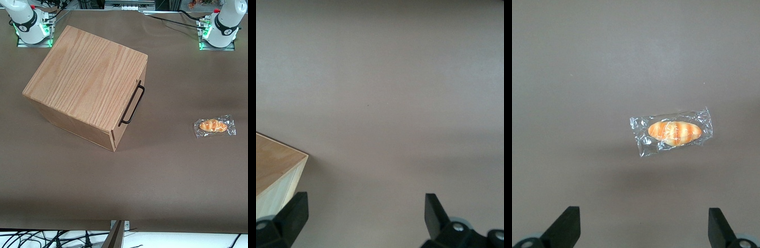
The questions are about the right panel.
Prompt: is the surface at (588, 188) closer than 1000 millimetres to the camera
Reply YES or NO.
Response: YES.

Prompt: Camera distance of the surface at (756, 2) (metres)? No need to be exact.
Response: About 0.50 metres.

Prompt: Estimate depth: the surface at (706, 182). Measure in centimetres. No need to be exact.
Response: About 56 centimetres.

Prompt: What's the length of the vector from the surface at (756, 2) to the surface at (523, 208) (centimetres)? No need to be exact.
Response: About 78 centimetres.

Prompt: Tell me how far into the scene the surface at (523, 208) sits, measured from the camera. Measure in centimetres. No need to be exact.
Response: About 60 centimetres.

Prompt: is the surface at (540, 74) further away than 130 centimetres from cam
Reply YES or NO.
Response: NO.

